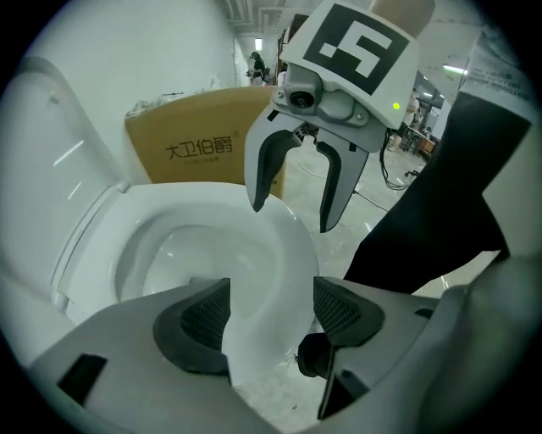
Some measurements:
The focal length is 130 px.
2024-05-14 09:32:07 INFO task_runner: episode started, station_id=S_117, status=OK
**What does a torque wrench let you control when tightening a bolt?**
The tightening torque applied.

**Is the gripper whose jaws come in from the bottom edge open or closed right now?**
It's open, with a clear gap between the two jaws.

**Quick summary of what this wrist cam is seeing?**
A white toilet with its lid up, a second gripper with a black-and-white marker above it, and brown cardboard with Chinese lettering behind, in an indoor workspace.

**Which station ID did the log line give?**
S_117

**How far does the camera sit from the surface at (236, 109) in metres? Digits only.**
0.41

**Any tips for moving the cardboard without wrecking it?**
Grip gently, don't crush the edges.

